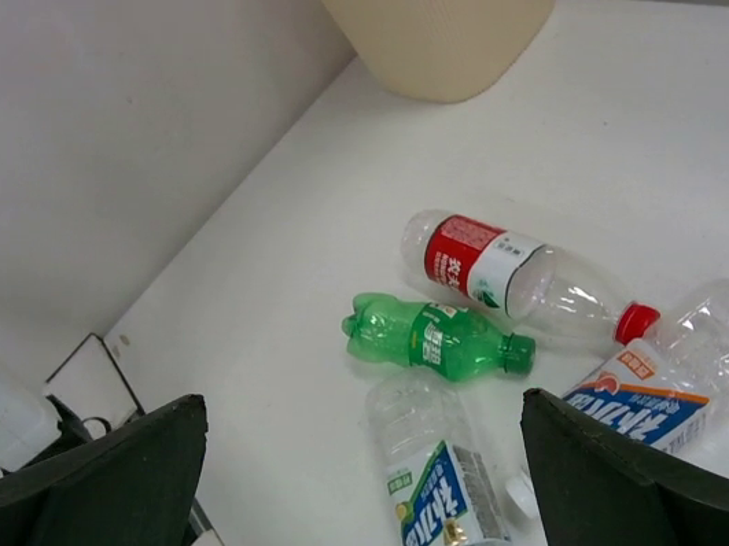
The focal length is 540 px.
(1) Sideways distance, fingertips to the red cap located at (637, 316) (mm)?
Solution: 180 millimetres to the right.
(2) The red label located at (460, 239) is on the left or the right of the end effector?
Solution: Right.
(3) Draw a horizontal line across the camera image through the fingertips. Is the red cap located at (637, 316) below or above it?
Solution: Above.
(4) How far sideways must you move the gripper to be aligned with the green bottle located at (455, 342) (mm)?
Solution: 62 millimetres to the right.
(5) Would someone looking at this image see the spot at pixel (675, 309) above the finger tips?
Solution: Yes.
